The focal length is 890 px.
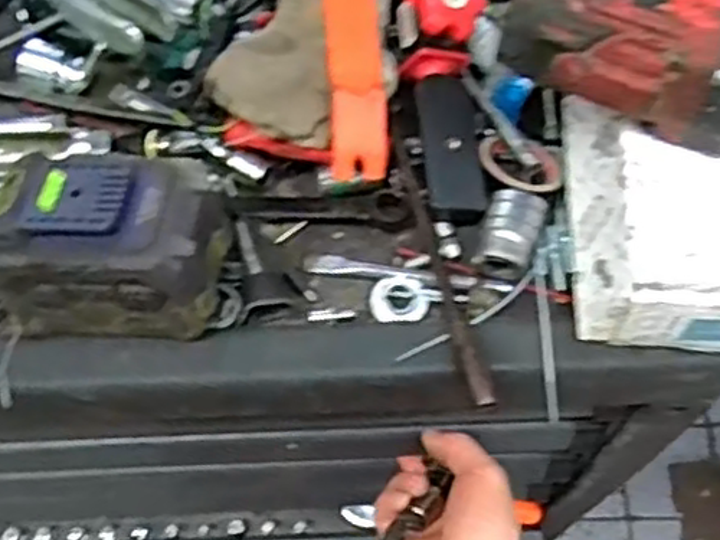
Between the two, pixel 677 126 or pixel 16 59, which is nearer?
pixel 677 126

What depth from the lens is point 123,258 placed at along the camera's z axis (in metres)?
0.447

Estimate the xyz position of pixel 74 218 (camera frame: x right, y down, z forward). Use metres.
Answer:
(-0.147, -0.026, 0.454)

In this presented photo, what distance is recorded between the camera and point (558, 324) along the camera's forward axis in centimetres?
51.9

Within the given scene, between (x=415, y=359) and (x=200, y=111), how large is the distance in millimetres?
225

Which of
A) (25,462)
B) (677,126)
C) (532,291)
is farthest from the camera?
(25,462)

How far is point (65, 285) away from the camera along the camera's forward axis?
46.2 cm

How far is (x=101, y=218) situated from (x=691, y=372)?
34.1 cm

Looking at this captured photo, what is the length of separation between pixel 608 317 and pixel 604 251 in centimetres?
4.0

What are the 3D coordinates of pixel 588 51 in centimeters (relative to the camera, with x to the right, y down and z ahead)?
(11.2, -10.7, 45.5)

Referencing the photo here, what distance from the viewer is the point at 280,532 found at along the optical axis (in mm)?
850

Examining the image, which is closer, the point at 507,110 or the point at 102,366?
the point at 102,366

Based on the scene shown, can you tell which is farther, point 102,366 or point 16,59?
point 16,59

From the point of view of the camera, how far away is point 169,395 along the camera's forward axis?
512 millimetres

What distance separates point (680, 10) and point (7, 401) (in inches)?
15.87

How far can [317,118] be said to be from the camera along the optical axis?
0.541 meters

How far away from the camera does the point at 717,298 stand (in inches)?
17.83

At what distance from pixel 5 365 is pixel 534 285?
31.2cm

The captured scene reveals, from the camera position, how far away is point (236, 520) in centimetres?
85.2

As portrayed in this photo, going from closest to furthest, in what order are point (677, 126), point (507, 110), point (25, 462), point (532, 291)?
point (677, 126) → point (532, 291) → point (507, 110) → point (25, 462)

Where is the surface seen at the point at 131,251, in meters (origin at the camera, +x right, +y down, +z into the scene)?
(-0.116, -0.009, 0.449)

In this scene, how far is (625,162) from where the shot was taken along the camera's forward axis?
0.490m

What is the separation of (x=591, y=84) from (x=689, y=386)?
0.641ft
